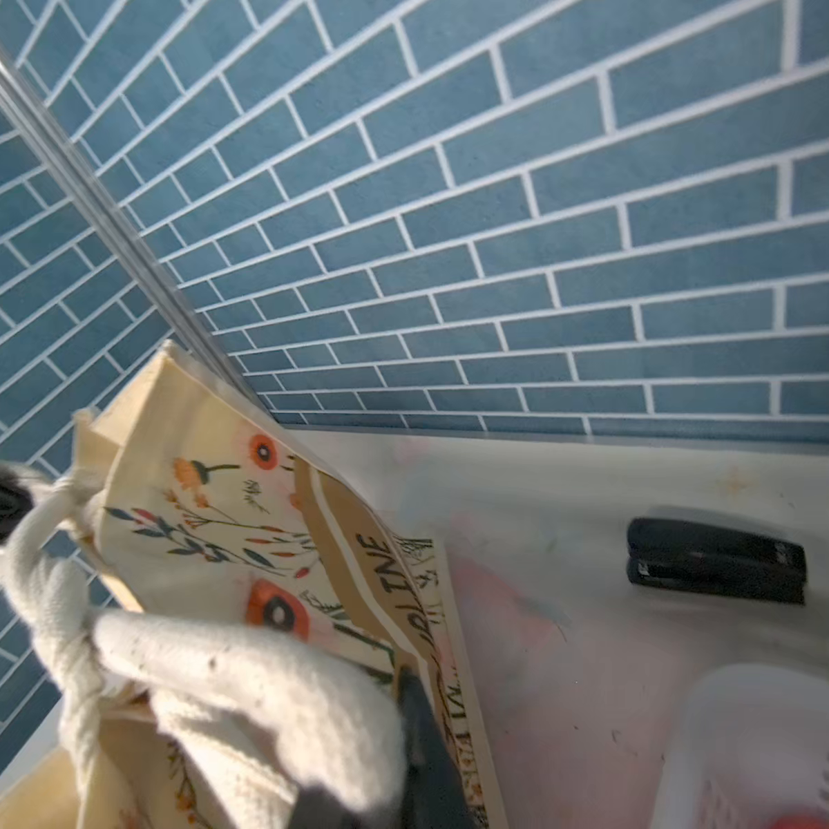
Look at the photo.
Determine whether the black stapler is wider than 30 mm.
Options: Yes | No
Yes
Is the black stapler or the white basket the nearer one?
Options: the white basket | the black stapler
the white basket
